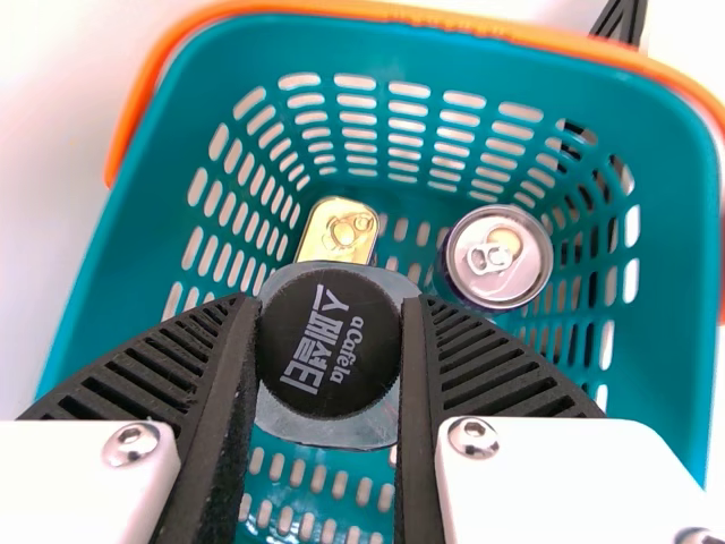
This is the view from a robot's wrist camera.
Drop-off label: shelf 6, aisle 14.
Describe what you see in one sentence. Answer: Black ribbed gripper fingers hold an item with a round black top over a teal basket with an orange rim, which has a gold-topped tin and a silver-topped can inside.
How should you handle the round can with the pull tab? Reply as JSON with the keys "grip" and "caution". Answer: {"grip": "hold it around its sides with gentle, even pressure", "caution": "avoid denting the thin metal or catching the pull tab"}
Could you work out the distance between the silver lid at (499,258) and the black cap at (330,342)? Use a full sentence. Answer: The direct distance between the silver lid at (499,258) and the black cap at (330,342) works out to 14.3 centimetres.
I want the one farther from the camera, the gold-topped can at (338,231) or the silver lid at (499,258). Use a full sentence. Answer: Between the gold-topped can at (338,231) and the silver lid at (499,258), the one lying at greater depth is the gold-topped can.
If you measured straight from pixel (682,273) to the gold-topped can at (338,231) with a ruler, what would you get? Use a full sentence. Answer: The 3D distance between pixel (682,273) and the gold-topped can at (338,231) comes to 22.1 centimetres.
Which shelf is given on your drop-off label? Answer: Shelf 6
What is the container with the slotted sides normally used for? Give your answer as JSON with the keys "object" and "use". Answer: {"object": "basket", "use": "holding and carrying items, such as shopping"}
